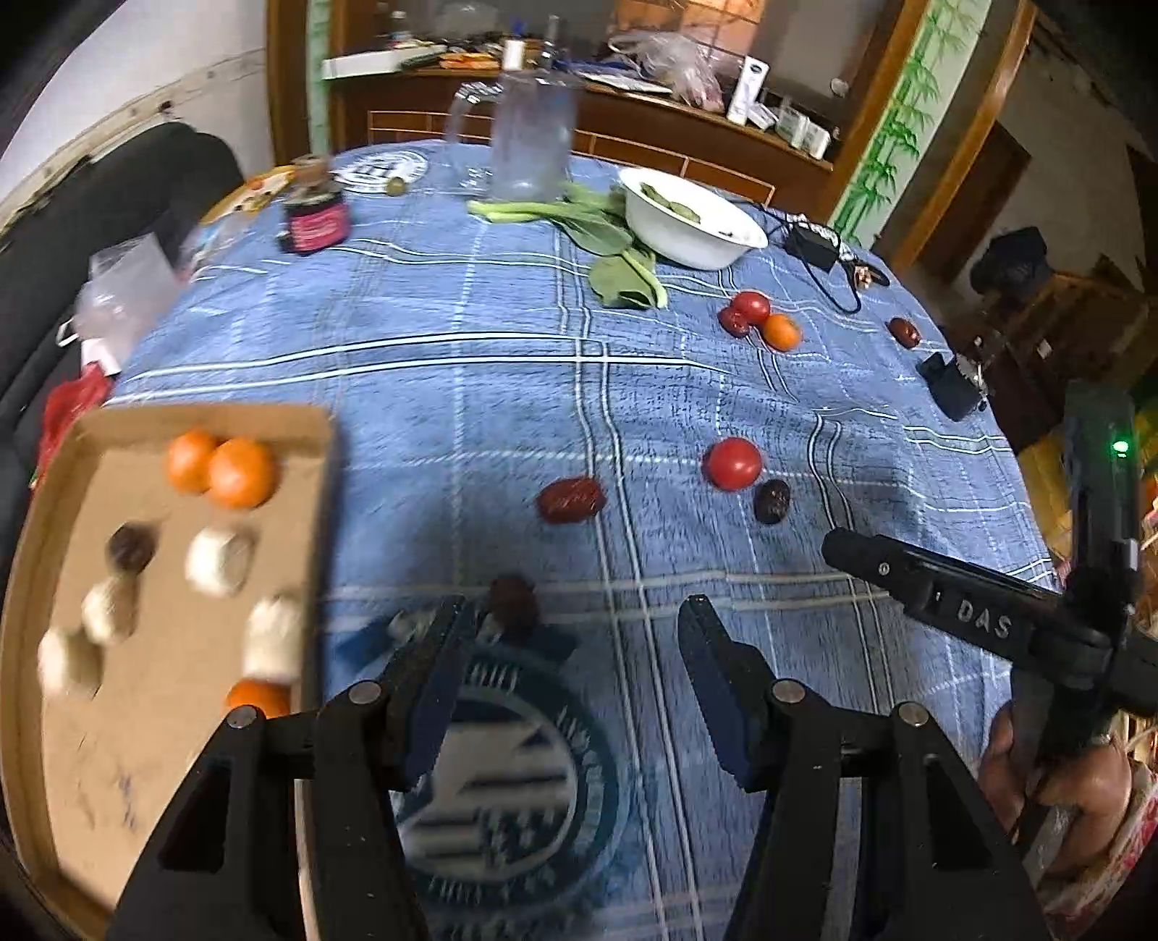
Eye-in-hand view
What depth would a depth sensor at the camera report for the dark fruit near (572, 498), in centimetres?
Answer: roughly 20.7 cm
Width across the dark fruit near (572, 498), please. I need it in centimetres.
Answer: roughly 2.1 cm
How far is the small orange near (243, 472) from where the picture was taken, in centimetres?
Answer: roughly 16.5 cm
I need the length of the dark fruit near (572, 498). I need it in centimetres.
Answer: roughly 3.2 cm
